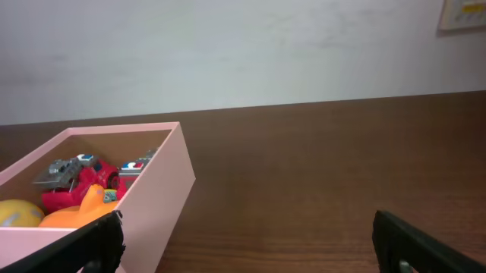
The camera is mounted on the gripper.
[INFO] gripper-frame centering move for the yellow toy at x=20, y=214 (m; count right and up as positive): [-0.230, -0.110]
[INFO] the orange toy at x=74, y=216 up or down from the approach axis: down
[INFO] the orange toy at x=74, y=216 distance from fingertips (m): 0.273
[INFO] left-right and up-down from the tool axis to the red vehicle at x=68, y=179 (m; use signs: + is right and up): [-0.227, -0.114]
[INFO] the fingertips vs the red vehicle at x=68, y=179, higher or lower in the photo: lower
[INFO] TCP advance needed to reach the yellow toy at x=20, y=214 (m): 0.124
